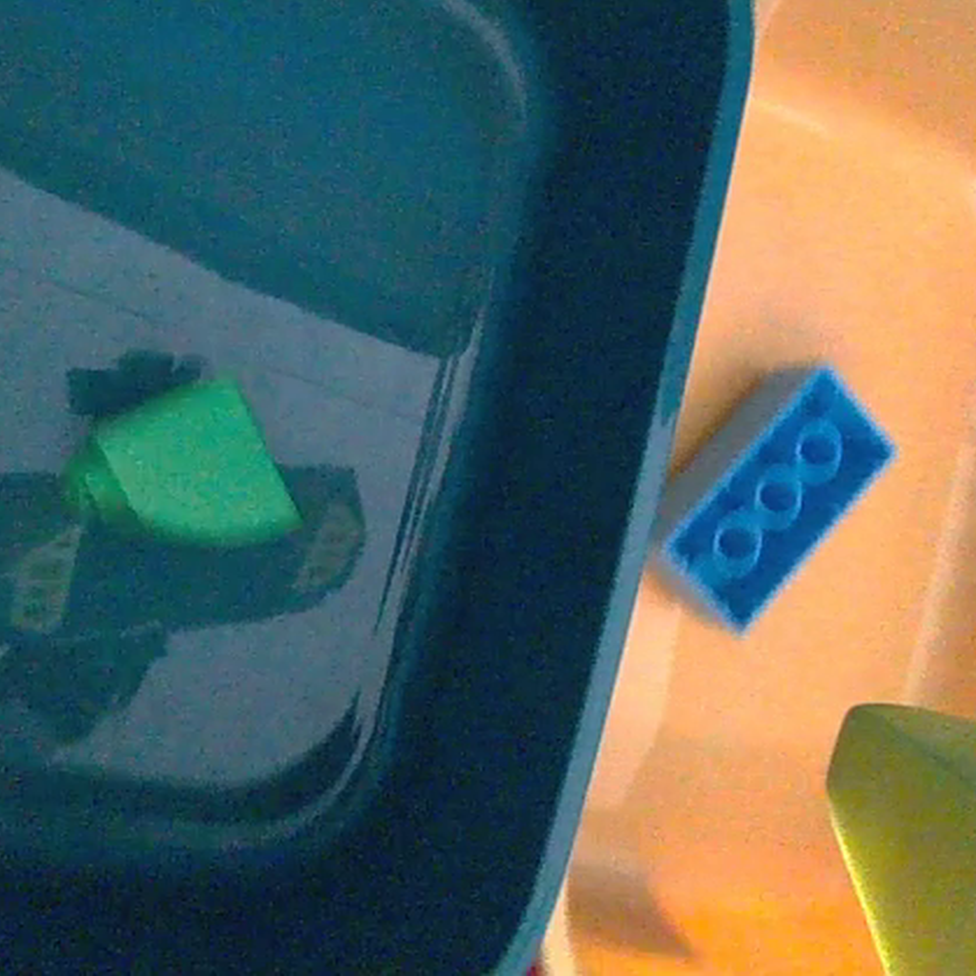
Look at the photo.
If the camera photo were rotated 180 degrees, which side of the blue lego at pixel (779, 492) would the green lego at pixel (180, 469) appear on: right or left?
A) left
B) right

B)

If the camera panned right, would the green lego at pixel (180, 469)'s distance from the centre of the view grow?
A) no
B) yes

B)

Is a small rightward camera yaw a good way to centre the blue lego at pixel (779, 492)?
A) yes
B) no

A)

